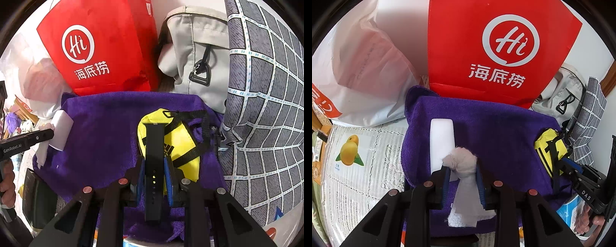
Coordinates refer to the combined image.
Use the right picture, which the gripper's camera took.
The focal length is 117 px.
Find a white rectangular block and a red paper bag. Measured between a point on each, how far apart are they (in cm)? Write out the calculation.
White rectangular block: pixel (442, 144), depth ≈ 13.7 cm
Red paper bag: pixel (492, 47), depth ≈ 12.4 cm
Offset in the image plane ≈ 14.4 cm
Depth offset = 13.7 − 12.4 = 1.3 cm
Distance = √(offset in the image plane² + depth offset²) = √(14.4² + 1.3²) = 14.5 cm
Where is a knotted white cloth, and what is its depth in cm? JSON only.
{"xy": [462, 161], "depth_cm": 11.3}
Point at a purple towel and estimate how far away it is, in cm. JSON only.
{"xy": [492, 129], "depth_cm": 21.9}
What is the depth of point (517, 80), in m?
0.171
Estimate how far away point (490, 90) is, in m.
0.195
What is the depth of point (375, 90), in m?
0.114
